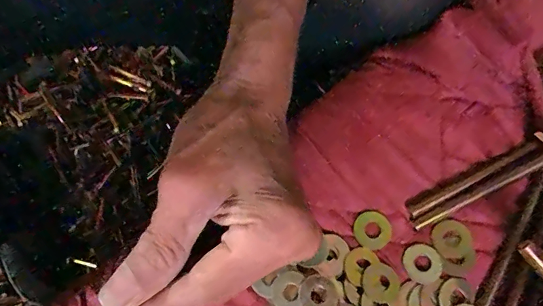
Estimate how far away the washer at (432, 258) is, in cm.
28.3
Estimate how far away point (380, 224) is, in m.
0.286
